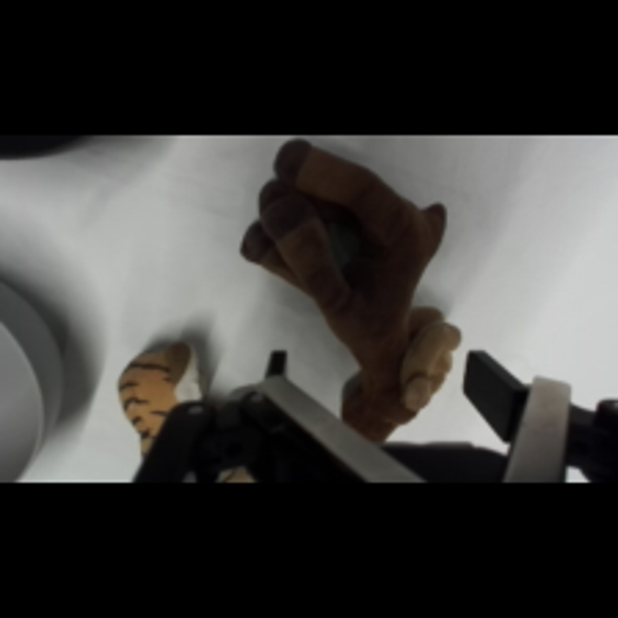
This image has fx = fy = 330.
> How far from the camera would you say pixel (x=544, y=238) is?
26.5 centimeters or so.
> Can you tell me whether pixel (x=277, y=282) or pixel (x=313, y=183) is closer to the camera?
Pixel (x=313, y=183), by the look of it.
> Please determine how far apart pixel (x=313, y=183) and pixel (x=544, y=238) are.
Around 19.7 centimeters, point to point.
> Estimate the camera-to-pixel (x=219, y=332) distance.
Approximately 25.7 centimeters.
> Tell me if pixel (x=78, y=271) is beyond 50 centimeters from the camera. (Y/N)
N.
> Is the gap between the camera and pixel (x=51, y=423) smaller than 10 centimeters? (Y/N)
N.
